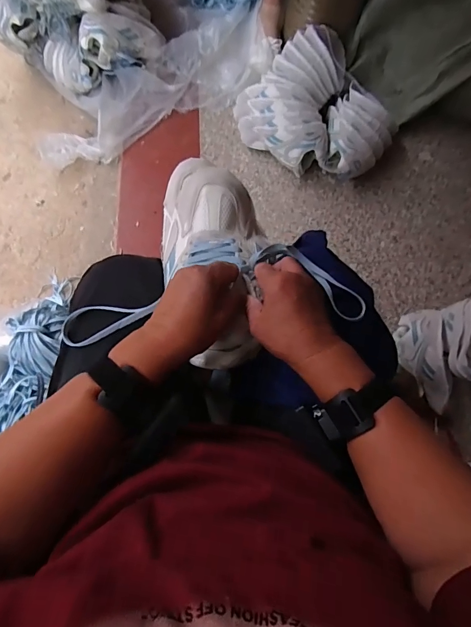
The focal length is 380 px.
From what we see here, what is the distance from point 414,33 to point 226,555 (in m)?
1.29

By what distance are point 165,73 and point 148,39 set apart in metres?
0.09

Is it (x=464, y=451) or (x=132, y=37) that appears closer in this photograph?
(x=464, y=451)

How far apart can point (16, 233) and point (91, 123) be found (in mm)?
389

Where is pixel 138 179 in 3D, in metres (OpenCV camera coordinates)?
(-0.259, -0.357, 1.006)

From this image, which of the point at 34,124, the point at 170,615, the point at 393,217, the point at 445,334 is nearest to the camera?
the point at 170,615

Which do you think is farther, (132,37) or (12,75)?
(12,75)

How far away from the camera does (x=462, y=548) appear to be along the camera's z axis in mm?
252

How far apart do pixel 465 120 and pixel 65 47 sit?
3.667ft

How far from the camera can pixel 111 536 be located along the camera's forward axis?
0.25m

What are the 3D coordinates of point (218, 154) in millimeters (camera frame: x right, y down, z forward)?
(-46, -436, 1036)

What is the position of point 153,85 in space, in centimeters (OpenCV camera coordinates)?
(-22.6, -63.1, 104.5)

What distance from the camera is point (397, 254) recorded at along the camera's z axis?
37.49 inches

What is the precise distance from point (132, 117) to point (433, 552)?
1124 mm

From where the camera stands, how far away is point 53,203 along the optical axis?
1.02 meters

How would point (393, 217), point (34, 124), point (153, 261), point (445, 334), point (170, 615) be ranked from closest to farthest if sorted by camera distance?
point (170, 615) → point (153, 261) → point (445, 334) → point (393, 217) → point (34, 124)

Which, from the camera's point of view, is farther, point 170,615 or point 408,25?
point 408,25

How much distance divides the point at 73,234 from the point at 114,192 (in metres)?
0.16

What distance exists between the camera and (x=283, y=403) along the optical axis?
0.42 metres

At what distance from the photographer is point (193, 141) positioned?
3.424ft

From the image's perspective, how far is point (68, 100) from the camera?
111.3cm

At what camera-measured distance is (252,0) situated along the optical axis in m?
1.14

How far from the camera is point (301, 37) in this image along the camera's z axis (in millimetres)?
943
